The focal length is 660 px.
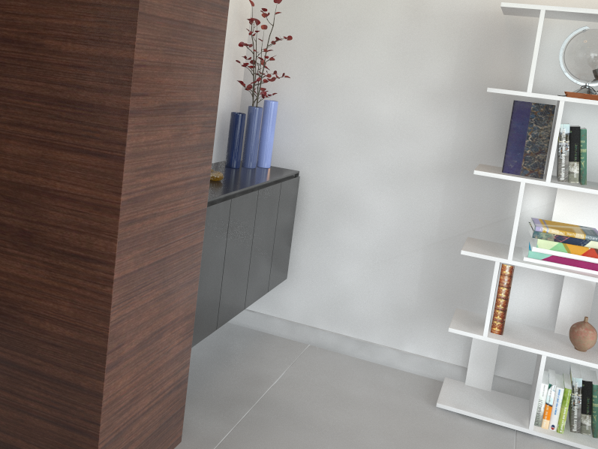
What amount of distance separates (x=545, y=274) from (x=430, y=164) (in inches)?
28.7

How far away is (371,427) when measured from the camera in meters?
2.90

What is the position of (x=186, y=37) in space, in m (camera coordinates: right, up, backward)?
(-0.35, 0.58, -2.00)

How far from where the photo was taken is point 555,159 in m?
3.06

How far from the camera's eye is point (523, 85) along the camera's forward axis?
3047mm

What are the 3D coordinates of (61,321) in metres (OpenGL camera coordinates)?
(-0.71, -0.29, -1.99)

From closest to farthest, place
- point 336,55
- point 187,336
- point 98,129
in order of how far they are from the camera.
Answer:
point 98,129 < point 187,336 < point 336,55

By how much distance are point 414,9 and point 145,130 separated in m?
1.77

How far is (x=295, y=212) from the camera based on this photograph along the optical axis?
3.53 meters

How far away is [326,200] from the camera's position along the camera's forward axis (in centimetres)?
346

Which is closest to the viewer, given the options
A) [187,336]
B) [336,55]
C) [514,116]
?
[187,336]

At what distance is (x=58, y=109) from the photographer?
6.14 ft

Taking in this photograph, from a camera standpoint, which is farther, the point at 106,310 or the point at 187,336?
the point at 187,336

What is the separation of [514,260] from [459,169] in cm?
54

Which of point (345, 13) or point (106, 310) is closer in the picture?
point (106, 310)

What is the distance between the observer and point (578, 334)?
116 inches

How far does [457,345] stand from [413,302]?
28 centimetres

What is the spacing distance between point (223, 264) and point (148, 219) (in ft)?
2.49

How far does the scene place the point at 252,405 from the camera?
9.62ft

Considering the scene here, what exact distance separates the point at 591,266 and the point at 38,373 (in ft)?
7.16

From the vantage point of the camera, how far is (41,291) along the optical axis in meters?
2.00

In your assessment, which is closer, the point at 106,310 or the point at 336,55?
the point at 106,310

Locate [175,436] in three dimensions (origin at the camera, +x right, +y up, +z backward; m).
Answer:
(-0.46, -0.78, -2.53)
